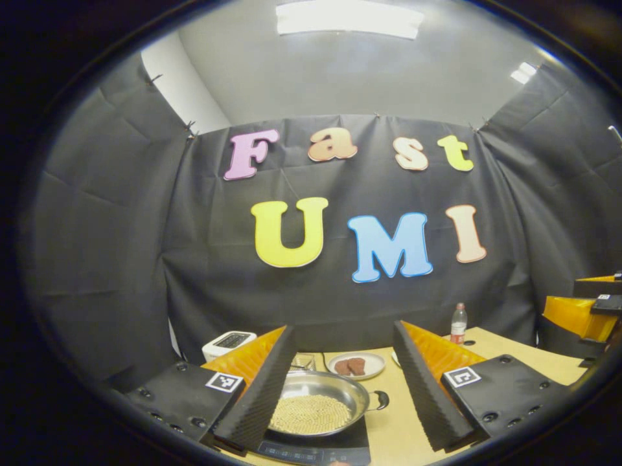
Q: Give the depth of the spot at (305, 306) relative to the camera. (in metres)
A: 0.846
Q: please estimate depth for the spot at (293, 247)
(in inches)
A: 36.1
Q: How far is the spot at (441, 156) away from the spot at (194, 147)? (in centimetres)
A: 158.0
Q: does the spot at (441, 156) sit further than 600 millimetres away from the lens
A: Yes
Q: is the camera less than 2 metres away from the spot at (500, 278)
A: Yes
